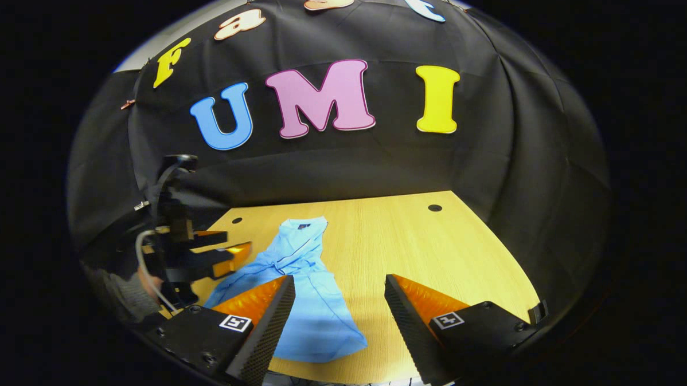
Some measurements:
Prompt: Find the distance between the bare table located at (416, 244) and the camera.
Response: approx. 44.0 centimeters

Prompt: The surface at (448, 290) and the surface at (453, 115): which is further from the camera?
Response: the surface at (453, 115)

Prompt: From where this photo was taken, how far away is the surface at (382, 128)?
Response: approx. 59.8 centimeters

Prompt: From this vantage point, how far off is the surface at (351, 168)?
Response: approx. 69.1 centimeters

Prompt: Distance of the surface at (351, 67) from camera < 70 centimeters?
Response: yes

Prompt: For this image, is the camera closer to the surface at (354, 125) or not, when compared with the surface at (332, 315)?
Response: no

